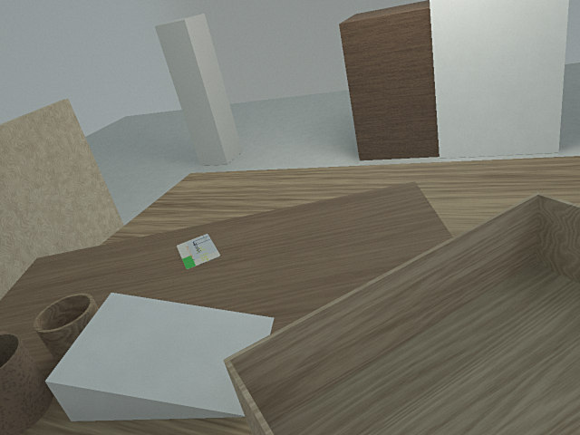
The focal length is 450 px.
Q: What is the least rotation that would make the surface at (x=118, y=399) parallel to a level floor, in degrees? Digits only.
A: 90
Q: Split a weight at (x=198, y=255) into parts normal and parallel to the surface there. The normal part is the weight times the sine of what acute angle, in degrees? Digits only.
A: 90
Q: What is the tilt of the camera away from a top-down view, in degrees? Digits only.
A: 63
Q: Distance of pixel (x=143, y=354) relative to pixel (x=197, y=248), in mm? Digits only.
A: 265
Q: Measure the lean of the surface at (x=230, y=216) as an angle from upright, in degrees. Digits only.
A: 88
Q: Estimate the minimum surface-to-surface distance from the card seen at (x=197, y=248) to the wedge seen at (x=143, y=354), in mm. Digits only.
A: 121
